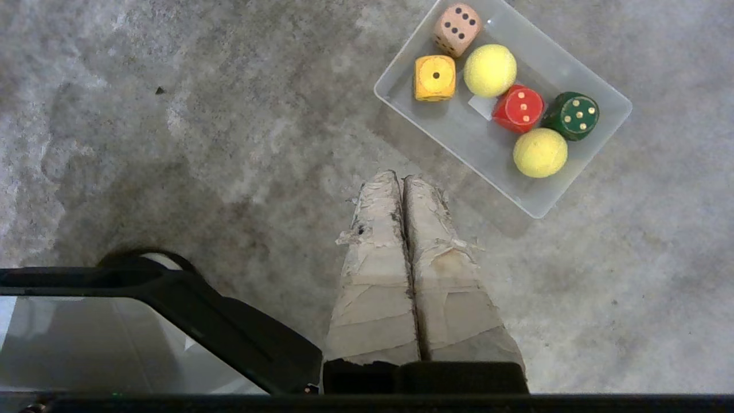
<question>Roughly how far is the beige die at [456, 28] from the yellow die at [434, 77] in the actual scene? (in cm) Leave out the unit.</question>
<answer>6.5</answer>
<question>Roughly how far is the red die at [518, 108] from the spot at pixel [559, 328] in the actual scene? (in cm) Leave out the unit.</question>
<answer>34.2</answer>
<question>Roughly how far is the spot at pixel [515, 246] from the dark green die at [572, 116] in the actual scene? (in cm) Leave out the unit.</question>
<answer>19.5</answer>
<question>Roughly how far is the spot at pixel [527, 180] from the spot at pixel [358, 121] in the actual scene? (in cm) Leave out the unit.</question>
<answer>25.4</answer>
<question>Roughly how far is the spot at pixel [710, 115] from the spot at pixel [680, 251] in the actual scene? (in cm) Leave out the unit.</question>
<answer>19.8</answer>
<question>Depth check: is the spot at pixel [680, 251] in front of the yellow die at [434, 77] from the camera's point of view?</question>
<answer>no</answer>
